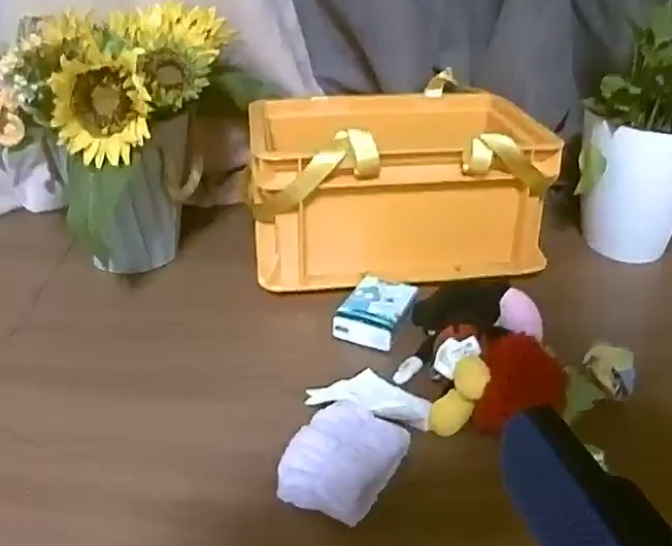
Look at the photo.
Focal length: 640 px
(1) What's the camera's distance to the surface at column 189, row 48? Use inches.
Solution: Depth: 20.6 in.
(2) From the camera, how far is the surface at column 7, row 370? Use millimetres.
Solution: 489 mm, roughly.
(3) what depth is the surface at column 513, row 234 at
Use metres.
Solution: 0.611 m from the camera.
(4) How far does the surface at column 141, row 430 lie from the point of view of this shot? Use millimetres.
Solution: The depth is 441 mm.
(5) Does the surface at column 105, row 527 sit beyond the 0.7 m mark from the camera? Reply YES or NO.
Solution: NO.
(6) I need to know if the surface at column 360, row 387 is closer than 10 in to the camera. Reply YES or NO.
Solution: NO.
